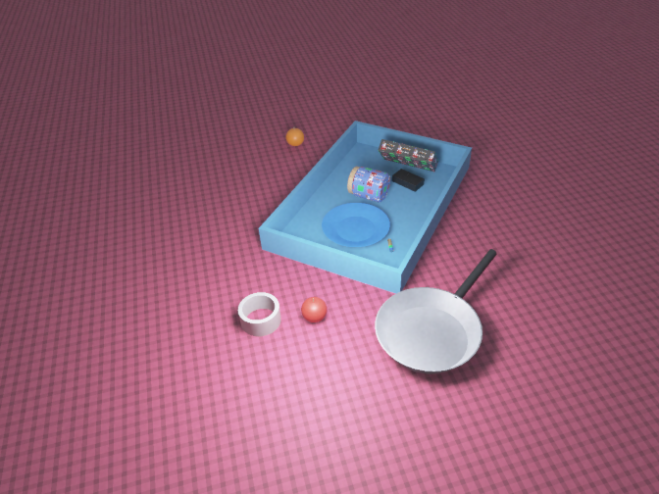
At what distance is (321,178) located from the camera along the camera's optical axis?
170.5cm

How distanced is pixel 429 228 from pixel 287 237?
14.69 inches

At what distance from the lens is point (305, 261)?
1464 millimetres

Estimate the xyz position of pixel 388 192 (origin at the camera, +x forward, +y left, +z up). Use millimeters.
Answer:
(1677, -179, 164)

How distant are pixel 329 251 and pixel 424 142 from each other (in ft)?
1.931

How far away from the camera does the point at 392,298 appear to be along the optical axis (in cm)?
131.3

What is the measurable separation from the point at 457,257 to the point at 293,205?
0.479m

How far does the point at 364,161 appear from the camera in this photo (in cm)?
180.3

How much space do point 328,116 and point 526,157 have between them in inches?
28.03

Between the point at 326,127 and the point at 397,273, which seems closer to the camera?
the point at 397,273

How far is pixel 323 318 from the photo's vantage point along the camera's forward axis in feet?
4.287

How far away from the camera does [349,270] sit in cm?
140.4

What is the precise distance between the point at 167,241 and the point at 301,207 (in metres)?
0.387

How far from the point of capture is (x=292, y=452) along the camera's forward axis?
108.9cm

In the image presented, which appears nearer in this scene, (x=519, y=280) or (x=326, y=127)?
(x=519, y=280)

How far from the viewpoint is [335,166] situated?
5.842 feet

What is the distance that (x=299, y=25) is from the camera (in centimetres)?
265.2

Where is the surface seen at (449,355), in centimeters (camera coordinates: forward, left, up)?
(123.3, -26.8, -24.2)

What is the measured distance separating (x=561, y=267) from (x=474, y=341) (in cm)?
37.5

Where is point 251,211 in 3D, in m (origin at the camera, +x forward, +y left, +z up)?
(1.641, 0.227, 0.105)
